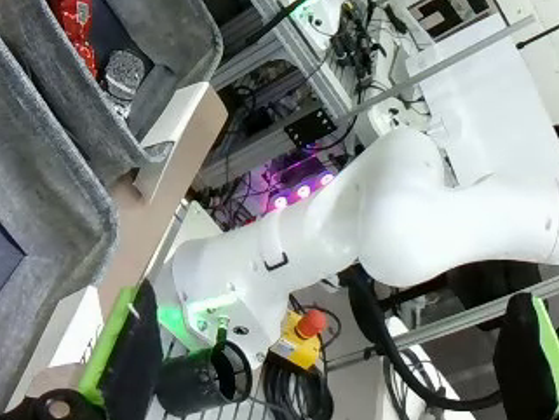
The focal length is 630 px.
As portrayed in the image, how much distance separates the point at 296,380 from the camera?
3.385 ft

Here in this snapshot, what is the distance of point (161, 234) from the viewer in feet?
2.21

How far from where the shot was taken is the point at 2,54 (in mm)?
424

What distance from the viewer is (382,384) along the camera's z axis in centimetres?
115.3

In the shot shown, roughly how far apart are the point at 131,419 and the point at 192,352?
2.483 feet

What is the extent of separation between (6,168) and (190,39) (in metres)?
0.36

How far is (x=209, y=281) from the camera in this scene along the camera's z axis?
841 millimetres

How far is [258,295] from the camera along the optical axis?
83.3 centimetres

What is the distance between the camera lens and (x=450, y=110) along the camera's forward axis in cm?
189.1

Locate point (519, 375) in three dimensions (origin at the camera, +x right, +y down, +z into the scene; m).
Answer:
(0.051, 0.036, 0.124)

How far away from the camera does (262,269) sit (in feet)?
2.67

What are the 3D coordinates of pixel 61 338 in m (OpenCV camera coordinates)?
(-0.151, 0.091, 0.415)

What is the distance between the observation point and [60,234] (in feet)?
1.68

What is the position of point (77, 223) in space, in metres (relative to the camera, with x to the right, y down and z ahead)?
(-0.168, 0.013, 0.505)

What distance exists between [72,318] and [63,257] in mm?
101
